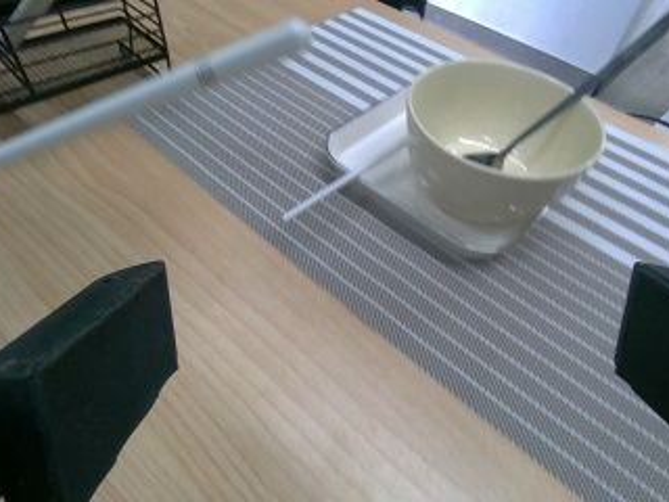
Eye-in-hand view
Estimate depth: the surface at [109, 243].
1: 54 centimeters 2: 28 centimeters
2: 28 centimeters
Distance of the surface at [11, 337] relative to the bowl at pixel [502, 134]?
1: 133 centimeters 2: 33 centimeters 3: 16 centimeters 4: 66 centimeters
2: 33 centimeters
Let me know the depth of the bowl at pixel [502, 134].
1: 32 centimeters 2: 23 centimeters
1: 32 centimeters
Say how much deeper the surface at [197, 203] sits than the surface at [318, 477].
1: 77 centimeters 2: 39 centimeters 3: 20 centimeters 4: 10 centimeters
4: 10 centimeters
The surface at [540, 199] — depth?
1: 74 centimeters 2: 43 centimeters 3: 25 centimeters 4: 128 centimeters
3: 25 centimeters
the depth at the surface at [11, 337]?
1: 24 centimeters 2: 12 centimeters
1: 24 centimeters
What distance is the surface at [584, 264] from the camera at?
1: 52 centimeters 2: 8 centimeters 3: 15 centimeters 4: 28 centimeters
4: 28 centimeters
